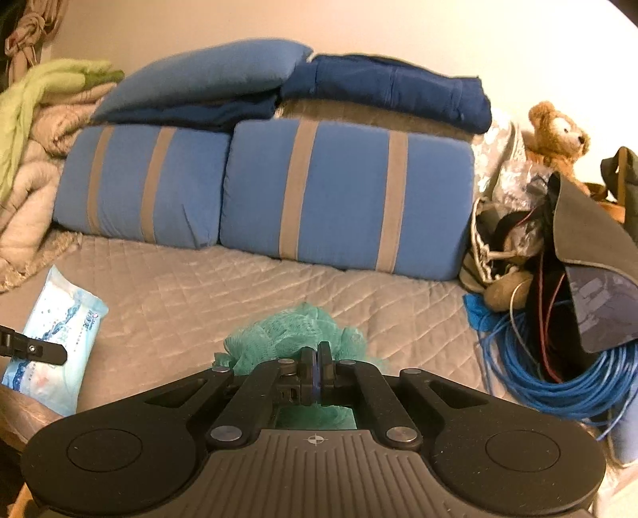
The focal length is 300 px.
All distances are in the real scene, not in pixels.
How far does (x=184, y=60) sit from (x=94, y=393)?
2.631ft

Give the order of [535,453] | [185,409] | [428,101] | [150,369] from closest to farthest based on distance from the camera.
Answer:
1. [535,453]
2. [185,409]
3. [150,369]
4. [428,101]

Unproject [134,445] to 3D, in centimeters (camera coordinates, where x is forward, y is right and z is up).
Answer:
(4.9, -4.0, -3.7)

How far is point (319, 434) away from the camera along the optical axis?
6.1 centimetres

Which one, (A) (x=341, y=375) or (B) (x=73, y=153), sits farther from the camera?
(B) (x=73, y=153)

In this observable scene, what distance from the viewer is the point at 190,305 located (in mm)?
494

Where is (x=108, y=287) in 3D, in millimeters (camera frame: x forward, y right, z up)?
(504, -422, -24)

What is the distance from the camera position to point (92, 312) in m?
0.230

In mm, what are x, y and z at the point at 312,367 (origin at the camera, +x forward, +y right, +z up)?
(112, -1, -36)

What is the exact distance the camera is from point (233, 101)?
617mm

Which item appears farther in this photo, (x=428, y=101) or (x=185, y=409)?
(x=428, y=101)

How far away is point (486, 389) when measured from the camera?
35.9cm

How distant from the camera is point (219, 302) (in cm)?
51.7

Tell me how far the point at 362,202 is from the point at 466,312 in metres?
0.305

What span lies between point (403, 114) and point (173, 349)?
2.275 feet

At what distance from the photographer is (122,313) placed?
1.442 feet

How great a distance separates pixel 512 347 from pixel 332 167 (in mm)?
489

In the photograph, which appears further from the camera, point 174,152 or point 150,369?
point 174,152

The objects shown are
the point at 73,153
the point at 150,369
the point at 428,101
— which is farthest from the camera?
the point at 73,153

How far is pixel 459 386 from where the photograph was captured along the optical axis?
0.266 feet

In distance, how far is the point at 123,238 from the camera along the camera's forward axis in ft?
2.299

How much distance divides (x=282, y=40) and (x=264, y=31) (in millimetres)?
195

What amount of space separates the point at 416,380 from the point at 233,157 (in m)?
0.663
